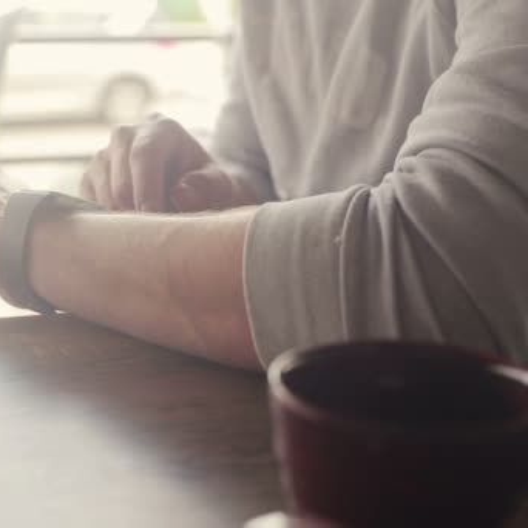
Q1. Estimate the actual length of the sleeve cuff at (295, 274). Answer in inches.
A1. 3.8 inches

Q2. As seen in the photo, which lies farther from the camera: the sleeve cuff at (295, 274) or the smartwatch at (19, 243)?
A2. the smartwatch

